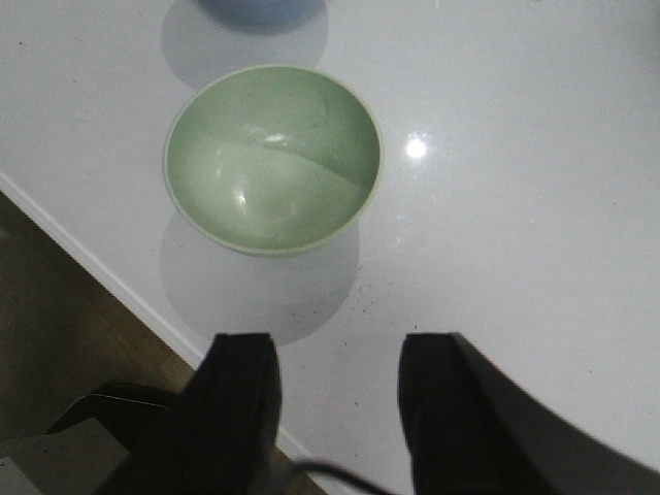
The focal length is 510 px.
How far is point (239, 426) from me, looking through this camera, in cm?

About 8.0 centimeters.

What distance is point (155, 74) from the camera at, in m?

It's roughly 0.405 meters from the lens.

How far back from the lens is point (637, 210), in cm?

Estimated at 36.4 centimeters.

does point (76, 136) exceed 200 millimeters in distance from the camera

yes

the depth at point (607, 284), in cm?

It's roughly 34.4 centimeters from the lens.

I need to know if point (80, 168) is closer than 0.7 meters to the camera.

yes

